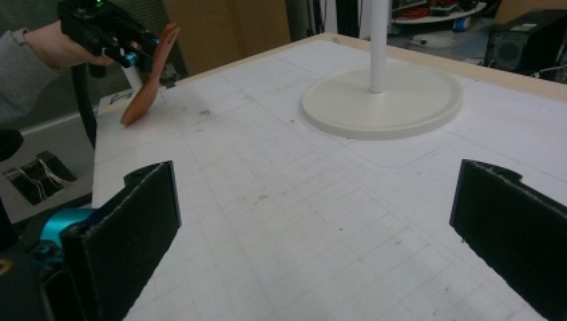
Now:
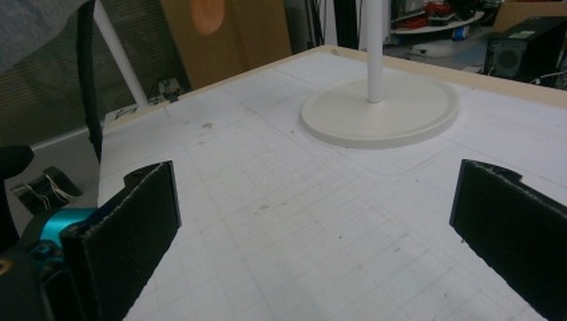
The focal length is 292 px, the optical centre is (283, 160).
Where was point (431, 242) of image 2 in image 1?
[432, 236]
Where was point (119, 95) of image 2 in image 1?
[113, 80]
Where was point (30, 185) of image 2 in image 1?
[22, 169]
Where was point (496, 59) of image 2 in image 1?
[497, 51]
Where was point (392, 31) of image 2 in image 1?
[393, 20]
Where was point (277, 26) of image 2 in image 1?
[276, 12]
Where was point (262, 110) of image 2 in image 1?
[262, 98]
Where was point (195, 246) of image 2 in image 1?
[193, 236]
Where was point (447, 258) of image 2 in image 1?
[448, 252]
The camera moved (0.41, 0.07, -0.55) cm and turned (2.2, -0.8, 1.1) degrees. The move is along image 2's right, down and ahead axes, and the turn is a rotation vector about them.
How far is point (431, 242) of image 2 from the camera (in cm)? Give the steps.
Same point in image 1: (432, 236)
Lens distortion: small
Corrected for the turn = (432, 236) rotated by (-2.2, 0.8, -1.1) degrees = (440, 246)
Parallax in x = 440 - 431 = 9 px, too small to triangulate
Estimated depth ≈ 21.5 cm
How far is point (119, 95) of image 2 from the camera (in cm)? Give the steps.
Same point in image 1: (113, 80)
Lens distortion: small
Corrected for the turn = (113, 80) rotated by (-2.2, 0.8, -1.1) degrees = (119, 96)
Parallax in y = 96 - 95 = 1 px, too small to triangulate
Estimated depth ≈ 254.6 cm
